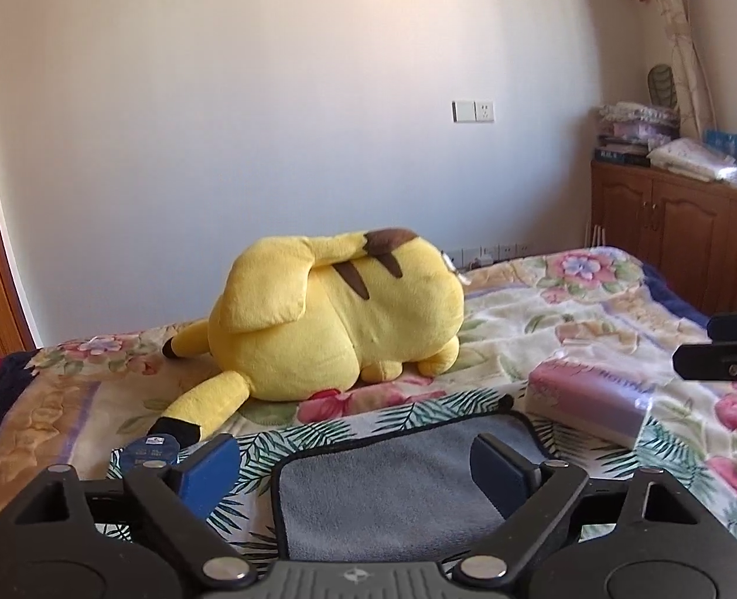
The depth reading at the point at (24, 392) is 0.6 m.
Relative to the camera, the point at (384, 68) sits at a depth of 1.4 m.
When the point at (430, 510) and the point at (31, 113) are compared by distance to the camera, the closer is the point at (430, 510).
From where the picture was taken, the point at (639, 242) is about 1.5 m away.
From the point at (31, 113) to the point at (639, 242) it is 2.4 m.
